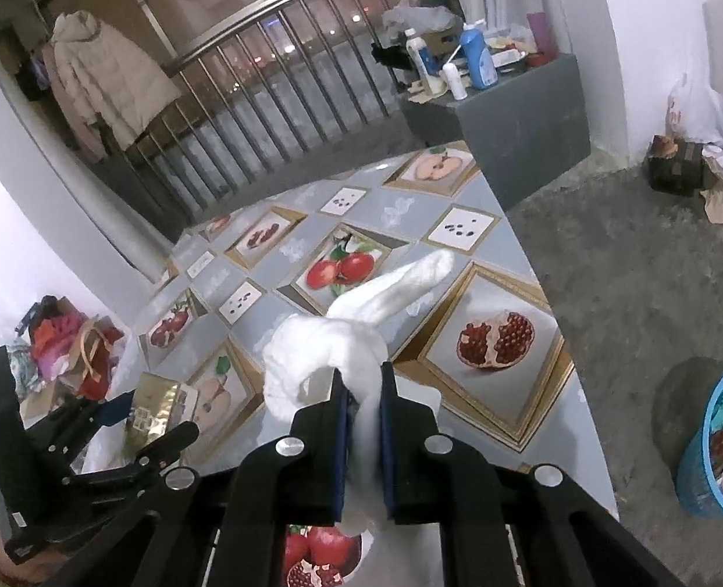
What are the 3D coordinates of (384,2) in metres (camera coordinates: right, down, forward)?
(0.141, -1.788, 1.656)

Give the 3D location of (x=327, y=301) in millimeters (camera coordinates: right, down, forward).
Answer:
(-36, 9, 380)

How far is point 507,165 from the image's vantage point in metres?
0.978

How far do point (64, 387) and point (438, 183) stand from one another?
1.477 m

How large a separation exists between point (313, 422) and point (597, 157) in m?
1.435

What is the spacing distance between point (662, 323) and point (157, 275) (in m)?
1.913

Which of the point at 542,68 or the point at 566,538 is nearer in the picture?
the point at 566,538

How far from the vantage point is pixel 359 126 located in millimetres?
2268

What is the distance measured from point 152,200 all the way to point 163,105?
781 millimetres

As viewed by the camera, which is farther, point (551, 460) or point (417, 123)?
point (417, 123)

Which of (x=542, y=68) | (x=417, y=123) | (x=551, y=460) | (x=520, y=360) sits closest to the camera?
(x=551, y=460)

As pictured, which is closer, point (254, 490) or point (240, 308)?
point (254, 490)

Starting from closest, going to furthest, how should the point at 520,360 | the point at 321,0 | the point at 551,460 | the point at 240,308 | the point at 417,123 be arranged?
1. the point at 551,460
2. the point at 520,360
3. the point at 240,308
4. the point at 417,123
5. the point at 321,0

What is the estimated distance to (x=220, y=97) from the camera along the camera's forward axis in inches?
78.11

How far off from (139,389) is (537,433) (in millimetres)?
287

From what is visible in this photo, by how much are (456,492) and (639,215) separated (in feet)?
3.746

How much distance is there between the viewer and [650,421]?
0.499m

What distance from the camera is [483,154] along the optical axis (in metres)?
0.928

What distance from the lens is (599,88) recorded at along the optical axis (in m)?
0.886

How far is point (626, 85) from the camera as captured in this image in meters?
0.773

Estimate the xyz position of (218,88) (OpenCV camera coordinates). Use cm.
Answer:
(-94.4, -135.4, 193.9)

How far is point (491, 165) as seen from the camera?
95.8 centimetres

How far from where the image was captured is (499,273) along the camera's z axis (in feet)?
1.005
